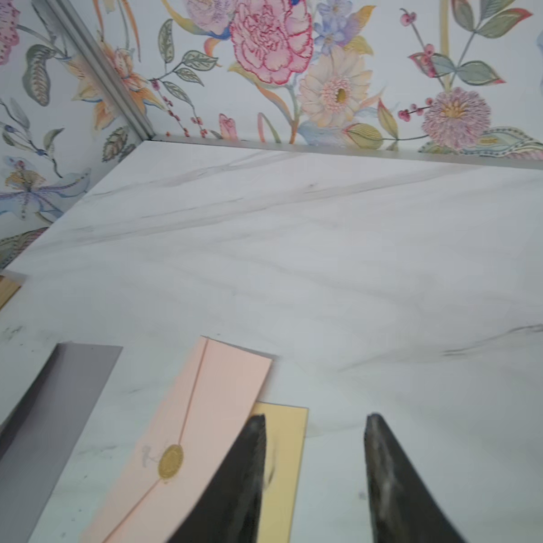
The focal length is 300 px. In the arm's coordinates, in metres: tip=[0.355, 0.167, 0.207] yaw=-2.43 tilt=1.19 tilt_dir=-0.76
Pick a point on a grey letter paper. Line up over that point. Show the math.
Grey letter paper: pixel (43, 424)
Where the gripper would land: (370, 499)
Gap right in the picture ≈ -0.366 m
Gap up in the picture ≈ 0.067 m
Picture right, in the arm's axes = (cos(yaw), sin(yaw)) = (cos(-2.43), sin(-2.43)) = (-0.757, -0.653)
Picture up, in the arm's axes = (-sin(yaw), cos(yaw)) = (0.653, -0.757)
Move = gap right * picture right + gap up * picture up = -0.366 * (-0.757, -0.653) + 0.067 * (0.653, -0.757) = (0.321, 0.188) m
Target = tip + move = (0.355, 0.167) + (0.321, 0.188) = (0.676, 0.355) m
Distance to move = sqrt(0.321^2 + 0.188^2) = 0.372 m
Already lined up (within 0.02 m)? 0.372 >= 0.02, so no
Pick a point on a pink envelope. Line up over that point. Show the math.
Pink envelope: pixel (195, 437)
Where the gripper would land: (370, 499)
Gap right in the picture ≈ -0.168 m
Gap up in the picture ≈ 0.047 m
Picture right, in the arm's axes = (cos(yaw), sin(yaw)) = (cos(-2.43), sin(-2.43)) = (-0.757, -0.653)
Picture up, in the arm's axes = (-sin(yaw), cos(yaw)) = (0.653, -0.757)
Move = gap right * picture right + gap up * picture up = -0.168 * (-0.757, -0.653) + 0.047 * (0.653, -0.757) = (0.158, 0.074) m
Target = tip + move = (0.355, 0.167) + (0.158, 0.074) = (0.513, 0.241) m
Distance to move = sqrt(0.158^2 + 0.074^2) = 0.174 m
Already lined up (within 0.02 m)? 0.174 >= 0.02, so no
